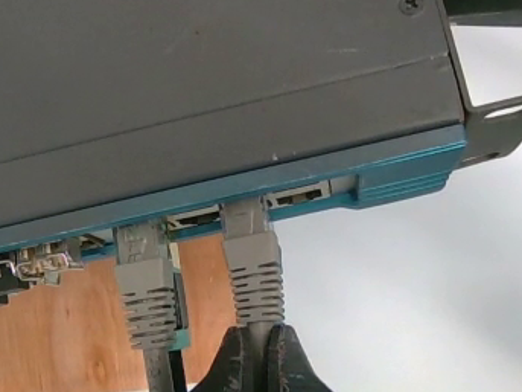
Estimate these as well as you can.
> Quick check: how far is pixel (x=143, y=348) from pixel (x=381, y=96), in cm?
About 8.4 cm apart.
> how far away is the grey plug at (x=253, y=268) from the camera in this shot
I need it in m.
About 0.147 m.
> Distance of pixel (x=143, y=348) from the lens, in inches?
It's 5.8 in away.
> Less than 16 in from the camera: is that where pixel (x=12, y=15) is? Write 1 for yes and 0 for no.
1
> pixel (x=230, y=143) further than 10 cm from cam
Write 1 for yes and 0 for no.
1
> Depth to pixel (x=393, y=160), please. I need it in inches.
The camera is 5.4 in from pixel (x=393, y=160).
